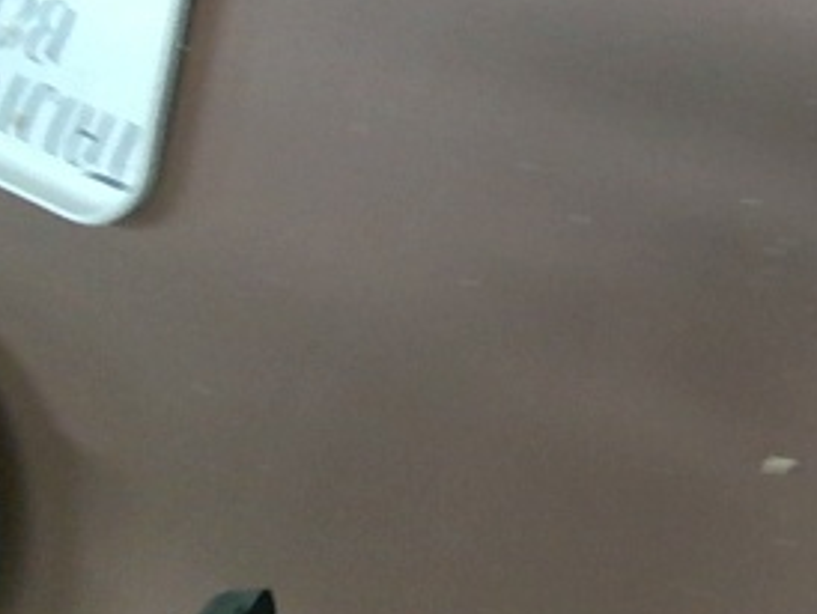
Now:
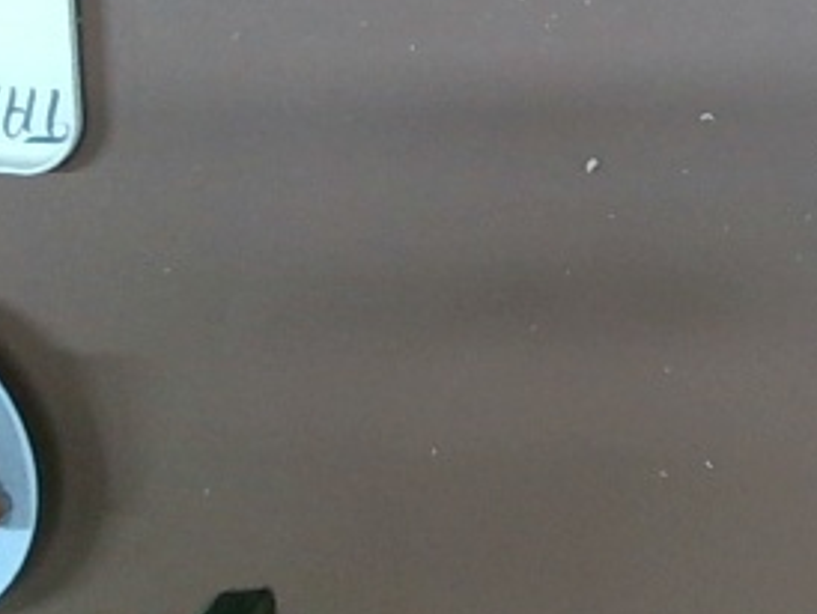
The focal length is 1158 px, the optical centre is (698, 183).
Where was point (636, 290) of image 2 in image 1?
out of view
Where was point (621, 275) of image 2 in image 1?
out of view
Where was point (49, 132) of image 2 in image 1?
[114, 174]
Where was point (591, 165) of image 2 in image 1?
[777, 464]
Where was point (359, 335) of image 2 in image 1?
[405, 564]
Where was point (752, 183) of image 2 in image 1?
out of view
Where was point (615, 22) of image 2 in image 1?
out of view
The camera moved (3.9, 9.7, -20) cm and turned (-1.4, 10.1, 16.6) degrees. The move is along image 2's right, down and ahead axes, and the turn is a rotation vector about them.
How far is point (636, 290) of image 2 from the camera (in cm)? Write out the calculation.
In image 1: out of view, so can't triangulate
Depth by eye ≈ 62.0 cm
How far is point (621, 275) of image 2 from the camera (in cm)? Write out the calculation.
In image 1: out of view, so can't triangulate
Depth by eye ≈ 61.9 cm
